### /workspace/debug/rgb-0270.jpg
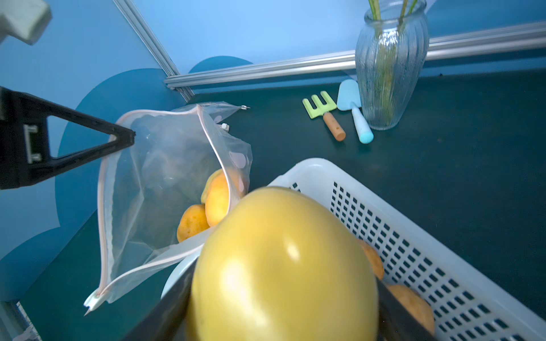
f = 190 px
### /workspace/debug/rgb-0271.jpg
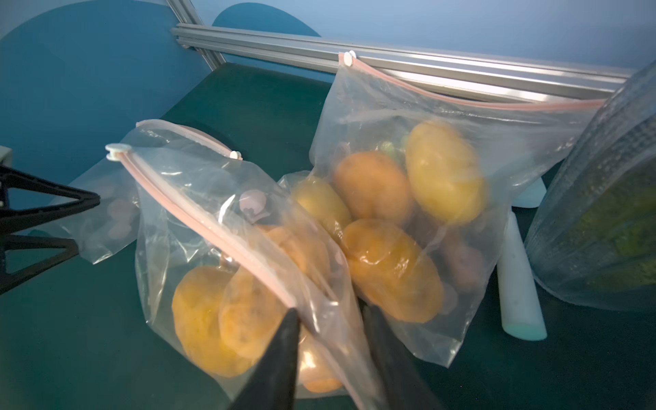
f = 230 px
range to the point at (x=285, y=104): 17 inches
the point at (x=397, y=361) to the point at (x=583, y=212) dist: 6 inches
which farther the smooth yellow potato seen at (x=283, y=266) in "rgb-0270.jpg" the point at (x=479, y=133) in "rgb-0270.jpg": the point at (x=479, y=133) in "rgb-0270.jpg"
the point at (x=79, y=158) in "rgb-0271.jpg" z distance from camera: 18 inches
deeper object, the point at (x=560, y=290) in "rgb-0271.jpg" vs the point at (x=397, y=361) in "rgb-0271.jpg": the point at (x=560, y=290) in "rgb-0271.jpg"
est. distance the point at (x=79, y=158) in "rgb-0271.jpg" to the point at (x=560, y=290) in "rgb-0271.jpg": 29 inches
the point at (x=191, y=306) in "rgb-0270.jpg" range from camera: 3 inches
